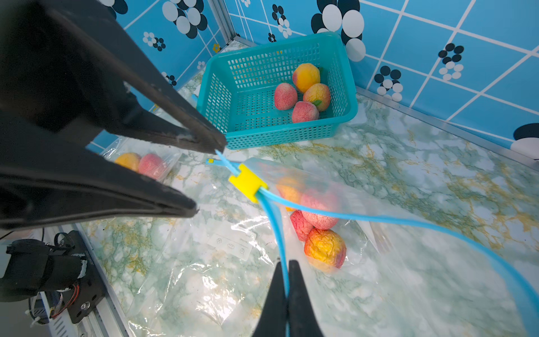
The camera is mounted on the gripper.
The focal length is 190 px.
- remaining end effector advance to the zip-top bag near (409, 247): 187 millimeters
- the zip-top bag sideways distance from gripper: 235 millimeters to the right
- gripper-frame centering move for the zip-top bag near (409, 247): 235 millimeters to the right and 195 millimeters down
